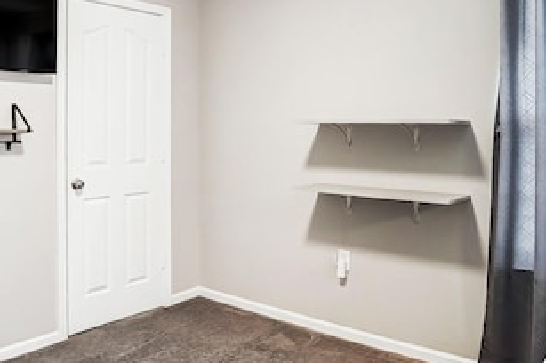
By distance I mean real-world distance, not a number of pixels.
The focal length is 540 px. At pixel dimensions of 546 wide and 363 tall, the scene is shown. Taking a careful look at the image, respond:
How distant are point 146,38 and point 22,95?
0.99 metres

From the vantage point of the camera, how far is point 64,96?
327 cm

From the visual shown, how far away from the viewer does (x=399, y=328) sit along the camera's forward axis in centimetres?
316

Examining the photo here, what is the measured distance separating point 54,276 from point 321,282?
1.64 metres

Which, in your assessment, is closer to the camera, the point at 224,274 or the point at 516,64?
the point at 516,64

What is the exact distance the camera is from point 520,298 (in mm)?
2609

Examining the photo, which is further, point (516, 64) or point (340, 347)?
point (340, 347)

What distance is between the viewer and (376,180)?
3.19 metres

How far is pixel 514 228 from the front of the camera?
8.46 feet

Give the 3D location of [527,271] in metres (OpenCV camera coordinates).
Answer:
(1.21, 0.42, 2.58)

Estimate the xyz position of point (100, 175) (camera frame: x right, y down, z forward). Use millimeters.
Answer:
(-1119, -50, 3521)

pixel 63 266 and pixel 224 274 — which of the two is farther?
pixel 224 274

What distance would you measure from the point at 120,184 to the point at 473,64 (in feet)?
7.69

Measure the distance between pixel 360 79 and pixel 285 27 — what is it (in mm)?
697

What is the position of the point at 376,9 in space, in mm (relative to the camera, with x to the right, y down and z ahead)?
(605, -1010, 3074)

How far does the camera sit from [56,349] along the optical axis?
127 inches

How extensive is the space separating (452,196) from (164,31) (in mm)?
2298

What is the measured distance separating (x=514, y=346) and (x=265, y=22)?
246 centimetres

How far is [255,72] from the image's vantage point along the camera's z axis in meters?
3.74

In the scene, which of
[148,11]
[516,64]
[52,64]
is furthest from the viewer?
[148,11]

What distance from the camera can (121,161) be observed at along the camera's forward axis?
11.9 ft

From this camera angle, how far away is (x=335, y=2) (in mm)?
3258

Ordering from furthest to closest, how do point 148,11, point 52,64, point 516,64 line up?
point 148,11 → point 52,64 → point 516,64
